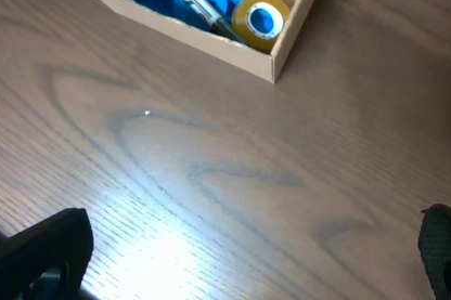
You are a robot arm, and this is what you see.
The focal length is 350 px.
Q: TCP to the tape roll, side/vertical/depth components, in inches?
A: 0.3 inches to the right, 0.4 inches up, 10.7 inches forward
